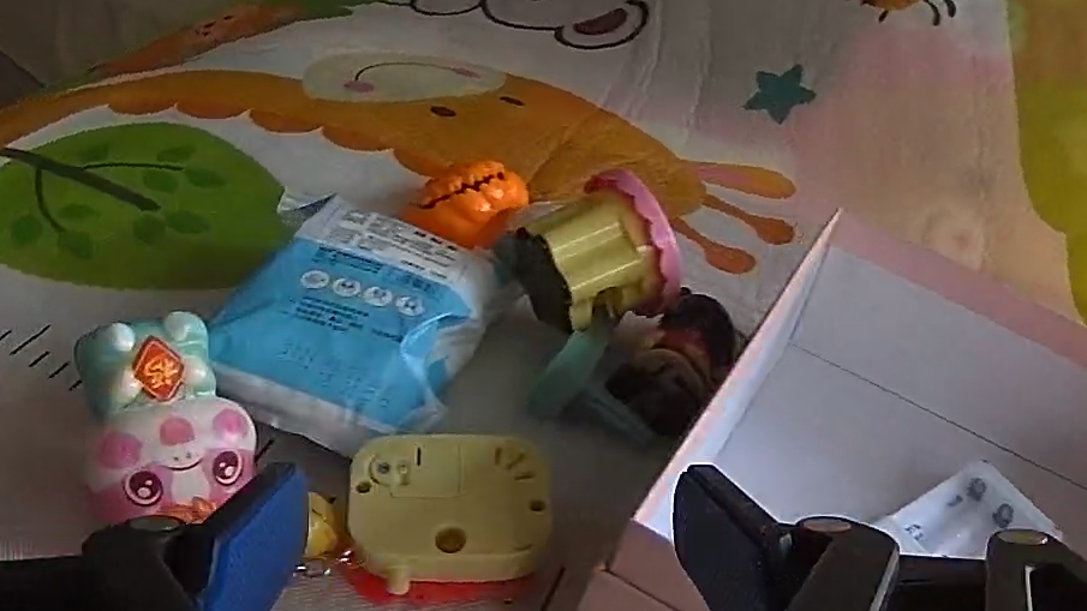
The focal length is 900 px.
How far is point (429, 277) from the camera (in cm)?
29.5
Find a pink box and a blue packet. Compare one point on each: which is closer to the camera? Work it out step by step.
Pink box: pixel (893, 369), depth ≈ 33.4 cm
Blue packet: pixel (345, 342), depth ≈ 26.5 cm
Comparison: 26.5 < 33.4
Closer to the camera: blue packet
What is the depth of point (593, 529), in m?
0.268
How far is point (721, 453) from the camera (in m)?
0.303
